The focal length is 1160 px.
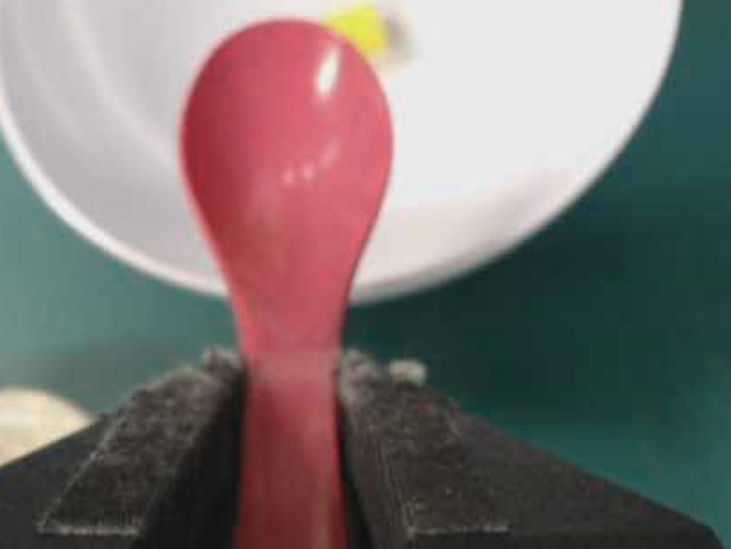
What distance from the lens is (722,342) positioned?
295 mm

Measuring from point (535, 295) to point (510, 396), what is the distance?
1.10 inches

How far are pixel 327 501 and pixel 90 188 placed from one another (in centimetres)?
14.6

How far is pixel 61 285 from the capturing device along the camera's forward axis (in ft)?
1.03

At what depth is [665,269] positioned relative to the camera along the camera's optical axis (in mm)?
304

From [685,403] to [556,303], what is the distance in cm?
4.0

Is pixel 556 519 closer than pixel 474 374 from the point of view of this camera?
Yes

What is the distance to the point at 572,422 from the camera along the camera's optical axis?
0.29 metres

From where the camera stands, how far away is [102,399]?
0.30 meters

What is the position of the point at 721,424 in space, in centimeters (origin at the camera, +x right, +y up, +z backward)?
(8.7, -3.7, -28.7)

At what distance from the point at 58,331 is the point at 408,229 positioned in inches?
3.86

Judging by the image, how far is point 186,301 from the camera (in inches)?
12.20

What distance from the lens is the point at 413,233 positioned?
29.5cm

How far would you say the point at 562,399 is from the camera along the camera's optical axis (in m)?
0.29

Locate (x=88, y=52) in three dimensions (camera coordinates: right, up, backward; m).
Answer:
(-0.069, 0.055, -0.291)

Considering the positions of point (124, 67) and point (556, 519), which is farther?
point (124, 67)

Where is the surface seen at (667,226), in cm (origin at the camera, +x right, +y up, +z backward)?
(7.9, 1.2, -30.8)

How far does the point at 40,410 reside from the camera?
0.906ft

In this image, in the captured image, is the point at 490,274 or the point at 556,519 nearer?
the point at 556,519

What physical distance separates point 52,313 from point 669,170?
0.17 m
